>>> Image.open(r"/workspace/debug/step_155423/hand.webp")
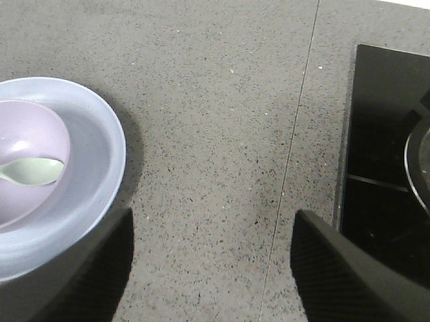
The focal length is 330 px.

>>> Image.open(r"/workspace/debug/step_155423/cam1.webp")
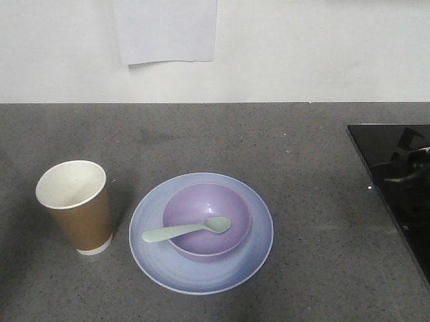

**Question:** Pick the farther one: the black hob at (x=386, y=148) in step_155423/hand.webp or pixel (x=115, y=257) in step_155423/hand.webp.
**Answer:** The black hob at (x=386, y=148) in step_155423/hand.webp

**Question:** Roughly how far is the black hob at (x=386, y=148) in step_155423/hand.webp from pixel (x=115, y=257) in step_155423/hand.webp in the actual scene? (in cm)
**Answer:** Approx. 35.2 cm

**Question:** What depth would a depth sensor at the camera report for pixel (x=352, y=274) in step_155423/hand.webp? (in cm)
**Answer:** Approx. 7.7 cm

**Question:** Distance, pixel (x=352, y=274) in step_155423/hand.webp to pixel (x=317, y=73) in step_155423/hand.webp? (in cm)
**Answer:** Approx. 39.0 cm

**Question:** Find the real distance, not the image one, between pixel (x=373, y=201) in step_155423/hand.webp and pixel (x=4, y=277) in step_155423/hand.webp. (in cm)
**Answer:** Approx. 34.4 cm

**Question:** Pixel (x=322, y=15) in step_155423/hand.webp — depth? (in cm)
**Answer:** Approx. 48.8 cm

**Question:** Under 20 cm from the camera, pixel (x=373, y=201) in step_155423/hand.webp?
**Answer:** No

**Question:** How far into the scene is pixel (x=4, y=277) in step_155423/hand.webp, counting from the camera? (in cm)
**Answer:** Approx. 27.8 cm

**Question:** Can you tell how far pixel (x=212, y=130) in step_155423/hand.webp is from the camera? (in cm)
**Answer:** Approx. 38.4 cm

